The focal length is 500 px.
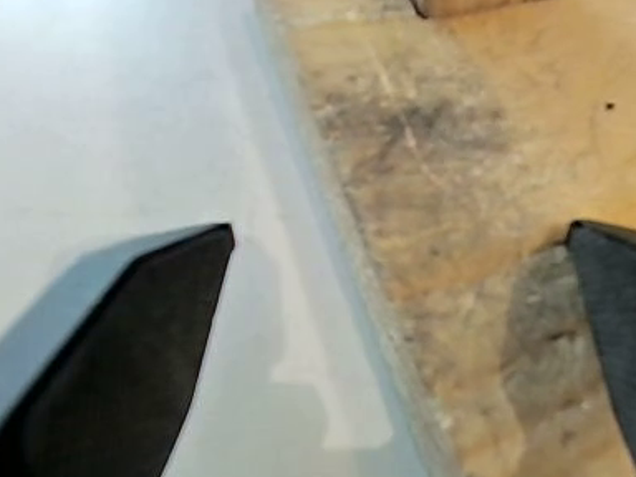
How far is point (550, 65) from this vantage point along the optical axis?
0.11 meters

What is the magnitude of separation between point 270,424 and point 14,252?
0.216 feet

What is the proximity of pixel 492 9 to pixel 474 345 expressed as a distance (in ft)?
0.29

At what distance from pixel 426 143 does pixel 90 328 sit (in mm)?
72

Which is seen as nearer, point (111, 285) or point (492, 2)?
point (111, 285)

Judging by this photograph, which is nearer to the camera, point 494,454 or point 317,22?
point 494,454

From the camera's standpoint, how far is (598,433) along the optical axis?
81 millimetres

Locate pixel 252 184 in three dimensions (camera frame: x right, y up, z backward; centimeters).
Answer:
(-1.6, 1.3, -12.8)

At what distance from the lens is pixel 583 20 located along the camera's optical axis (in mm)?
120

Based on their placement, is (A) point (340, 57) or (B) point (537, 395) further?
(A) point (340, 57)

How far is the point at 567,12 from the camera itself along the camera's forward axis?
4.79 inches

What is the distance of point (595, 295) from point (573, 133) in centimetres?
4.1

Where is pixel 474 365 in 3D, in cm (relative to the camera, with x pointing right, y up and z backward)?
(2.7, -2.2, -8.5)

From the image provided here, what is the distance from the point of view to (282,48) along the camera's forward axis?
120 millimetres

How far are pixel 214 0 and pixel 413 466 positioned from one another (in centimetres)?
13.5

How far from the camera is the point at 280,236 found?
4.82 inches

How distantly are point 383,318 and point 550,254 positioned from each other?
1.39 inches

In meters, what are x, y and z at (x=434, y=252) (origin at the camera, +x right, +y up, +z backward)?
(0.022, -0.003, -0.094)

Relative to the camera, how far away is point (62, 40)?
14.4cm

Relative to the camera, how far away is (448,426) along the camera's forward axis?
0.267 feet

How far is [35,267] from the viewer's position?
115mm
